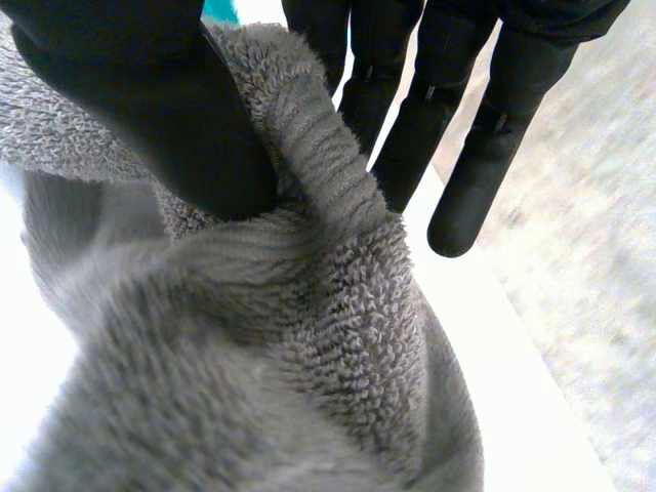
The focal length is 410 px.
Give me the depth of pixel 631,323.
Approx. 0.503 meters
Give me the depth of pixel 481,235.
Approx. 0.627 meters
Give me the depth of pixel 602,426.
Approx. 0.533 meters
Give me the depth of pixel 447,311.
Approx. 0.477 meters
